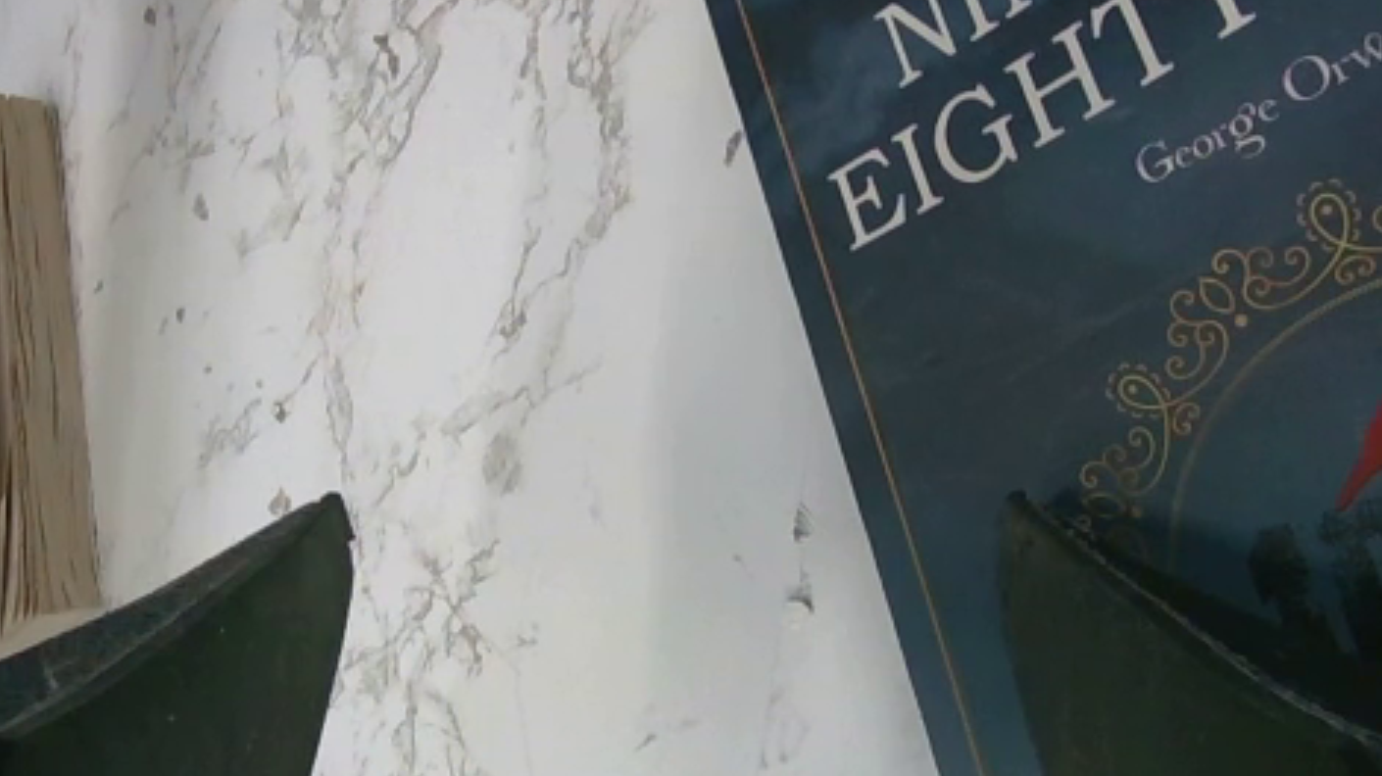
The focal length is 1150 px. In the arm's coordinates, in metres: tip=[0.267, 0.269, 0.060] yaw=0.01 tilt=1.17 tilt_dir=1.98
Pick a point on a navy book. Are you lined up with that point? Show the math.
Navy book: at (1174, 10)
Spot straight below the gripper: (882, 534)
Gap right in the image ≈ 0.057 m
Gap up in the image ≈ 0.064 m
Image right, in the arm's axes = (cos(yaw), sin(yaw)) = (cos(0.01), sin(0.01)) = (1.000, 0.010)
Image up, in the arm's axes = (-sin(yaw), cos(yaw)) = (-0.010, 1.000)
Move = gap right * image right + gap up * image up = 0.057 * (1.000, 0.010) + 0.064 * (-0.010, 1.000) = (0.056, 0.065) m
Target = tip + move = (0.267, 0.269) + (0.056, 0.065) = (0.323, 0.334) m
Distance to move = sqrt(0.056^2 + 0.065^2) = 0.086 m
Lined up (within 0.02 m)? 0.086 >= 0.02, so no
